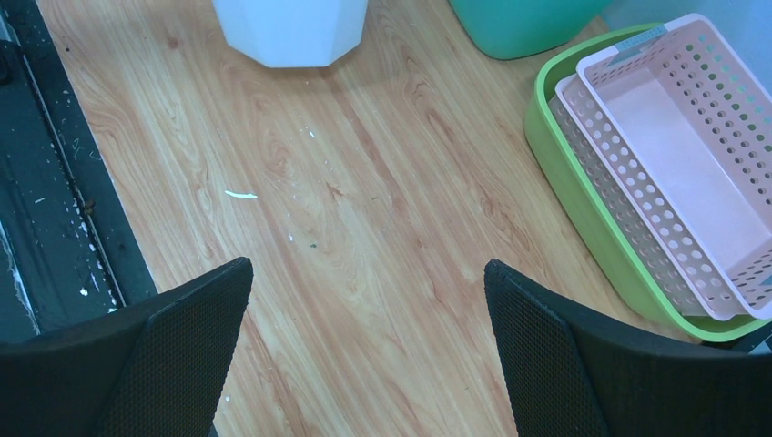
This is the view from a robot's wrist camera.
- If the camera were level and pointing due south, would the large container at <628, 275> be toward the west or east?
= west
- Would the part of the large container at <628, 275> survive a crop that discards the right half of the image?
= no
